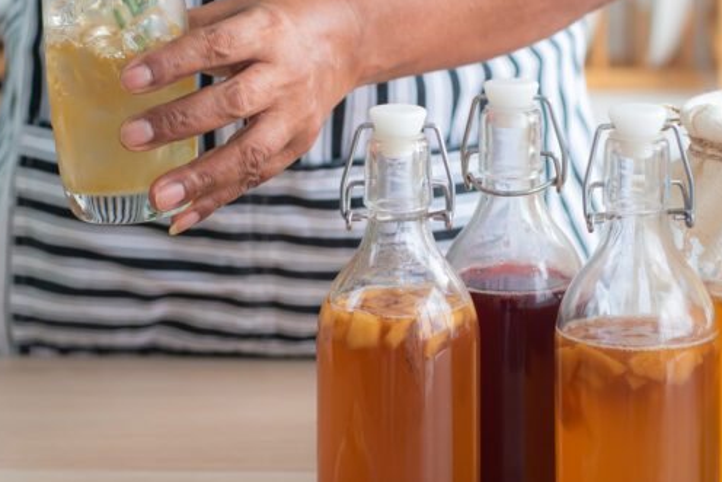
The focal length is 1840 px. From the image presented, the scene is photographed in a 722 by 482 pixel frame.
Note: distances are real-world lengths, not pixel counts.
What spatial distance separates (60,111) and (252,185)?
12 centimetres

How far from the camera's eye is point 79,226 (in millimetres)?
1494

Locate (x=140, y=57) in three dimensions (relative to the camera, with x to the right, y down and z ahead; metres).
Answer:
(-0.12, -0.10, 0.99)

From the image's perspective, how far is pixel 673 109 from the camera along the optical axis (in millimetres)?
992

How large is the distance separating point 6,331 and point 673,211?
768 mm

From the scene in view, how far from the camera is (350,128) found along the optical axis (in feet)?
4.80

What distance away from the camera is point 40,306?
151cm

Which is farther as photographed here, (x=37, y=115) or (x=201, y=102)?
(x=37, y=115)

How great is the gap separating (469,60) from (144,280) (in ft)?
1.22

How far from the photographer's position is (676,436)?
901 mm

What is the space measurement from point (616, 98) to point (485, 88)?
74.4 inches

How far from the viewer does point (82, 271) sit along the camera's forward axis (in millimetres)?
1504

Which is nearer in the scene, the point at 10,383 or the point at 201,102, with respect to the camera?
the point at 201,102

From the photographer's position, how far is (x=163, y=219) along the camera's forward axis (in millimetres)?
1503

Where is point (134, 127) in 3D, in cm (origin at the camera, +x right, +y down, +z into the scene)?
(-12, -6, 98)

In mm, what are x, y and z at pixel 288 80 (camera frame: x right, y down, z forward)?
(-40, -90, 1033)

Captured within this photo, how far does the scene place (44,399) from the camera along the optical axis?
1343 millimetres

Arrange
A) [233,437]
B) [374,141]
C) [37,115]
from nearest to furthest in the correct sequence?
[374,141]
[233,437]
[37,115]

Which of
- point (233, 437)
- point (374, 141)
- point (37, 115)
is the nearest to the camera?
point (374, 141)

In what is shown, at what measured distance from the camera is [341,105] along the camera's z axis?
1444mm

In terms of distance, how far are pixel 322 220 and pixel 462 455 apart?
0.55 m

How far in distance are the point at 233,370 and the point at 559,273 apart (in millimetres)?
500

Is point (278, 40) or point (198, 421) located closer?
point (278, 40)
